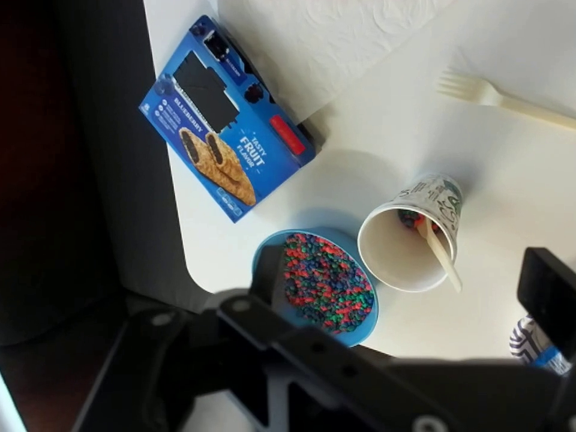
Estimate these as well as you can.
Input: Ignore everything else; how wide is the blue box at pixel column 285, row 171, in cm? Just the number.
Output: 19.9
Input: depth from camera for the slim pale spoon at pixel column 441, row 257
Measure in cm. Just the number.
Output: 39.1
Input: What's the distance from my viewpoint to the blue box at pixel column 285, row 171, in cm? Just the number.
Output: 52.0
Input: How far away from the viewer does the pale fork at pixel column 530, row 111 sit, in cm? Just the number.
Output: 41.1
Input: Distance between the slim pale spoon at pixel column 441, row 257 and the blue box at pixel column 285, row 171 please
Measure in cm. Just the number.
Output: 21.6
